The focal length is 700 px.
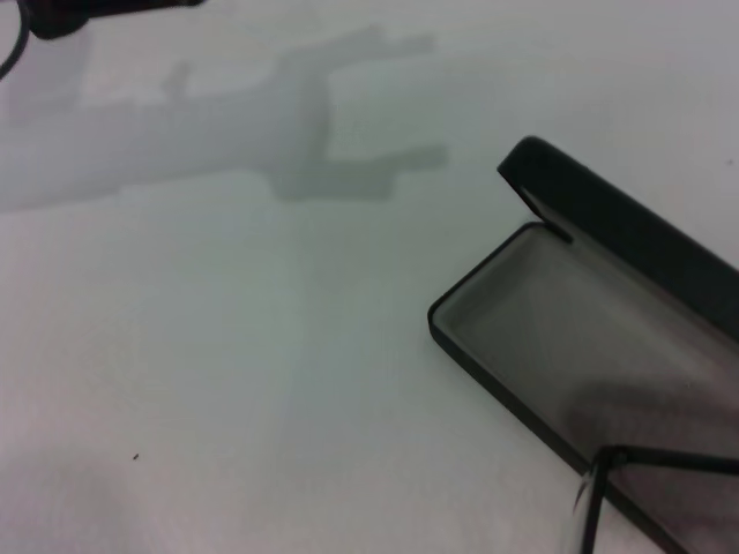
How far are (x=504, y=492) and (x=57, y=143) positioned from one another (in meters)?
0.278

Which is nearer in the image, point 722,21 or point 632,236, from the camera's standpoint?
point 632,236

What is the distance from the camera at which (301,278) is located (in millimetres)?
311

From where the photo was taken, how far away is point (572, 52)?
358 mm

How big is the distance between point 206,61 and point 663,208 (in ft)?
0.801

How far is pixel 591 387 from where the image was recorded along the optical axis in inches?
10.39

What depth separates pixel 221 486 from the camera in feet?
0.890

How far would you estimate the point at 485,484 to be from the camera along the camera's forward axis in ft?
0.860

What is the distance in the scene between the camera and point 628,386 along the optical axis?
10.35 inches

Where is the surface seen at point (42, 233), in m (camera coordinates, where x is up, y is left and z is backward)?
(0.022, 0.160, -0.337)

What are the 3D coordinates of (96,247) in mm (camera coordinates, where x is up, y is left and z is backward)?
(15, 132, -330)

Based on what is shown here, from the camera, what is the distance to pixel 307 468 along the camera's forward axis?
271 mm

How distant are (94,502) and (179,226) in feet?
0.415

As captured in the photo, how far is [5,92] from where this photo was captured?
0.383 m

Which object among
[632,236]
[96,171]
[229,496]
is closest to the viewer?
[632,236]

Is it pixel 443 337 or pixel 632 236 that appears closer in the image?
pixel 632 236

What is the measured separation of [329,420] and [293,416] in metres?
0.015

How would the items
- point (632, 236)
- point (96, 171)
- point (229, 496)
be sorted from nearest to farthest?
1. point (632, 236)
2. point (229, 496)
3. point (96, 171)

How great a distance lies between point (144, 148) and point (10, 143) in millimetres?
74

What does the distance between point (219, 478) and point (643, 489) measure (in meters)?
0.155

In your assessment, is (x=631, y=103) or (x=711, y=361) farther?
(x=631, y=103)

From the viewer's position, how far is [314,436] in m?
0.277

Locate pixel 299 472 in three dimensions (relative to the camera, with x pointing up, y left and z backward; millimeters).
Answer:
(-75, 30, -271)
